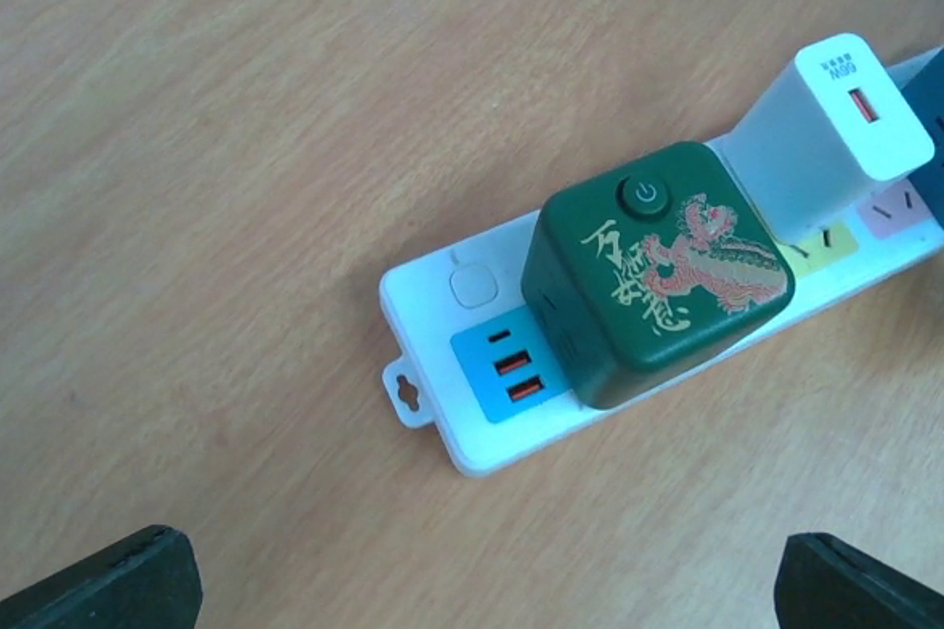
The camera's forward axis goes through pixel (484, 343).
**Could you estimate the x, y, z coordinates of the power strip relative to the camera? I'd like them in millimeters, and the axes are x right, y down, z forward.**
(157, -42, 242)

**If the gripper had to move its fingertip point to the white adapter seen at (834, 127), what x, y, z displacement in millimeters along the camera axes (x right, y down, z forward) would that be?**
(108, -101, 98)

